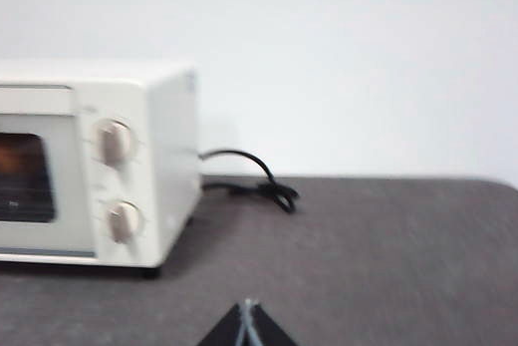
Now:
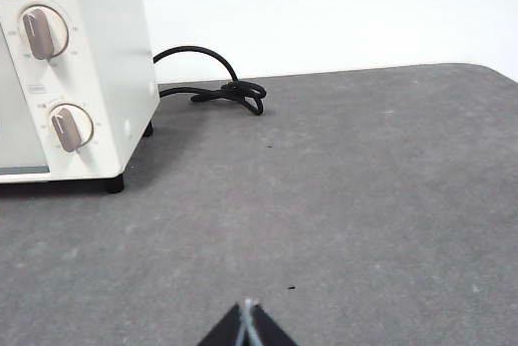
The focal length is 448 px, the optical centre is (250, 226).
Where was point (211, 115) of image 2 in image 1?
[246, 209]
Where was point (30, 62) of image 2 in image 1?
[97, 165]
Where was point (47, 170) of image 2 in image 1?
[94, 255]
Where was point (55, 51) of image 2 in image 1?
[122, 159]
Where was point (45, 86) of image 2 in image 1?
[106, 186]
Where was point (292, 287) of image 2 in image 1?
out of view
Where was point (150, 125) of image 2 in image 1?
[189, 216]
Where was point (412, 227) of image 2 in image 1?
[430, 343]
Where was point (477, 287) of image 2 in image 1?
out of view
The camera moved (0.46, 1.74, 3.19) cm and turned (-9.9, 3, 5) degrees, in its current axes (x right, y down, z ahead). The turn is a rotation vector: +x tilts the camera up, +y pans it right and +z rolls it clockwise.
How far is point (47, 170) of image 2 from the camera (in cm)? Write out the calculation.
Same point in image 1: (94, 255)
Lens distortion: small
Without the rotation = (94, 255) rotated by (9.9, -3, -5) degrees = (67, 192)
Shift in y = 192 - 170 = 22 px
Pixels from centre = 192 - 226 = -34 px
Depth = (focal length * move down - pixels from centre * move ahead) / shift = (448 * 1.74 - (-34) * 3.19) / 22 = (779.52 - (-108.46)) / 22 = 887.98 / 22 = 40.4 cm
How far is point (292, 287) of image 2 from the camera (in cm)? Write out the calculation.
Same point in image 1: out of view, so can't triangulate
Estimated depth: about 31.6 cm
